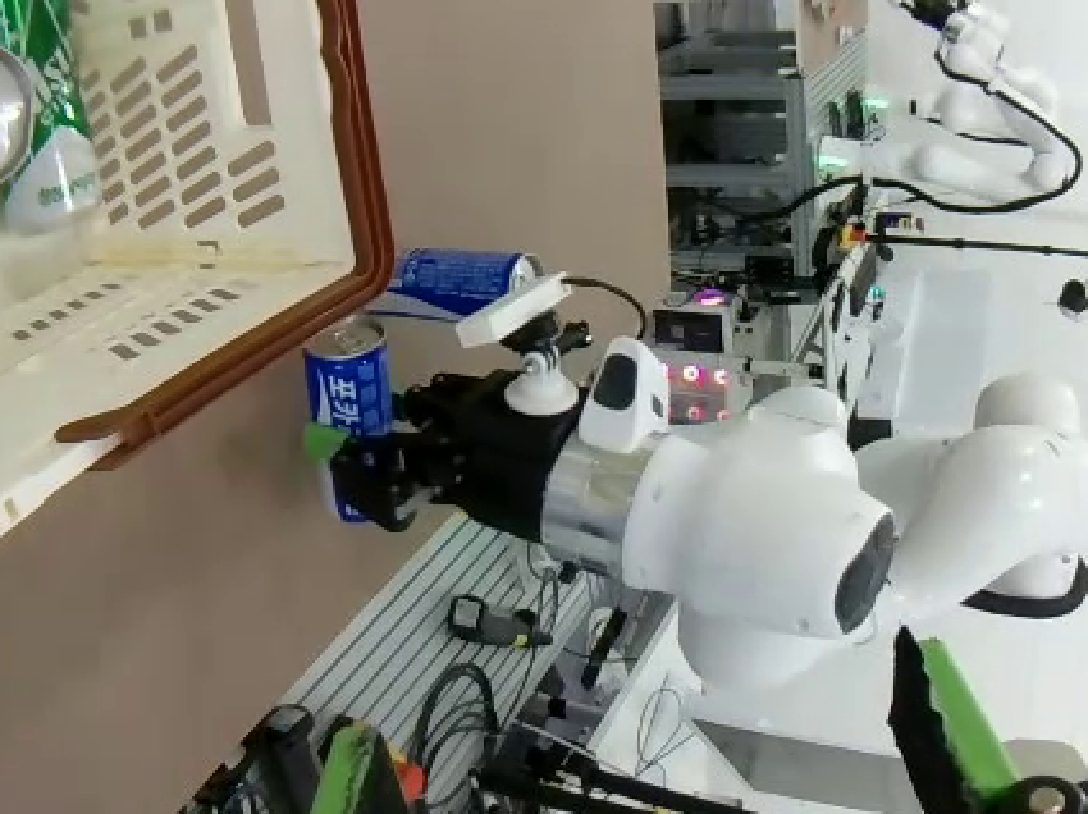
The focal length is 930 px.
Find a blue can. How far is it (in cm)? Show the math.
Pixel: (441, 282)
Endpoints: (454, 319), (457, 250)
Size in pixels = √((457 - 454)² + (319 - 250)²) = 69 px
Physical size ≈ 4.8 cm
Depth = focal length × physical size / size in pixels = 930 × 4.8 / 69 = 64.7 cm
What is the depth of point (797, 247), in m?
2.704
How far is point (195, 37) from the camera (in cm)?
34.2
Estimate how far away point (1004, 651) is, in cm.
355.4
